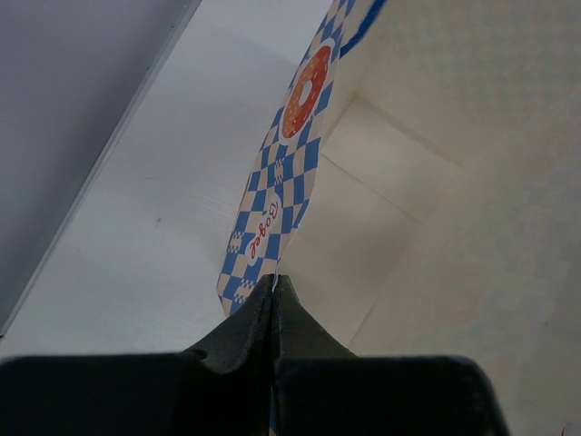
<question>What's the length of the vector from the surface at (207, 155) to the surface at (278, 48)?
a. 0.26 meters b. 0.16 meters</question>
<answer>b</answer>
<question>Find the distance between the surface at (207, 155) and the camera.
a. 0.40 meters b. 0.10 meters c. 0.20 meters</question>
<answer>a</answer>
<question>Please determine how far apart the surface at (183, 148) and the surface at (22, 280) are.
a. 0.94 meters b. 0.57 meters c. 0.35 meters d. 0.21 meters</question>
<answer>d</answer>
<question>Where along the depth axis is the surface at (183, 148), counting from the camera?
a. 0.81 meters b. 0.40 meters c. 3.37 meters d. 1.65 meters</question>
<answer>b</answer>
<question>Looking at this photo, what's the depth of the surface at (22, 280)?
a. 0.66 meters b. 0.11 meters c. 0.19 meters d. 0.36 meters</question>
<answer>d</answer>
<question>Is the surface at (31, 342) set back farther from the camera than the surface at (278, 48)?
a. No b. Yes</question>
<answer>a</answer>
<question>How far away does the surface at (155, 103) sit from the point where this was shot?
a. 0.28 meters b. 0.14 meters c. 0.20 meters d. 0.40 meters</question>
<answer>d</answer>
